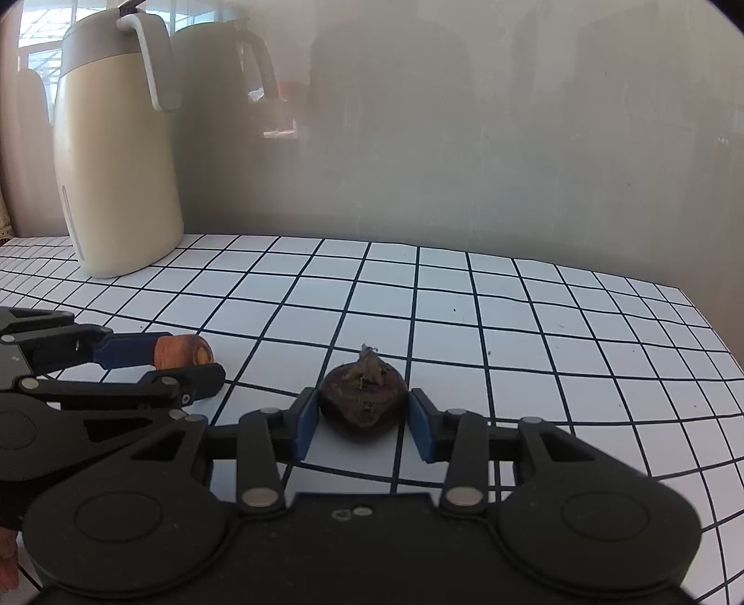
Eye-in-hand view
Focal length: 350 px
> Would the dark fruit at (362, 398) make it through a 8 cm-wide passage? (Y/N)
Y
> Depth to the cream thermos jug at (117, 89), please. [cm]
19.5
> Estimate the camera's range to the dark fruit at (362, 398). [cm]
13.6
